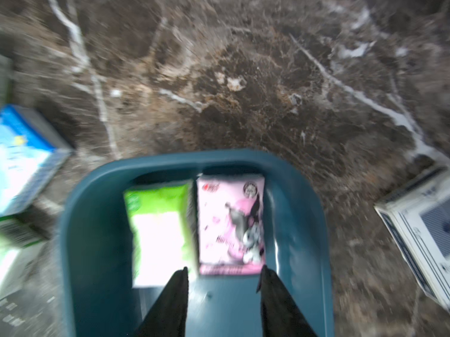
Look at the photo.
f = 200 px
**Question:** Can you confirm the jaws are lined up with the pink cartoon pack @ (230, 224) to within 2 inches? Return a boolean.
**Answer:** true

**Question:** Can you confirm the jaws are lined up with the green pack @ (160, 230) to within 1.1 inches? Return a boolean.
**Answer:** false

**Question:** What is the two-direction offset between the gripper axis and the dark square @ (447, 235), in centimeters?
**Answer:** 17.8 centimeters right, 3.2 centimeters down.

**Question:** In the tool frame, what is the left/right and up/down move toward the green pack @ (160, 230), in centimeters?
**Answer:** 4.7 centimeters left, 2.3 centimeters down.

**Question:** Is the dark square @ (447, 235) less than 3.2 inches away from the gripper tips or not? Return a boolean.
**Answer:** false

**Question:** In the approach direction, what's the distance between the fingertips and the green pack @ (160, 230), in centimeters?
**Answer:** 5.1 centimeters forward.

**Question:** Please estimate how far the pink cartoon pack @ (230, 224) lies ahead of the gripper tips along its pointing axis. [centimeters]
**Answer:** 5.3 centimeters forward.

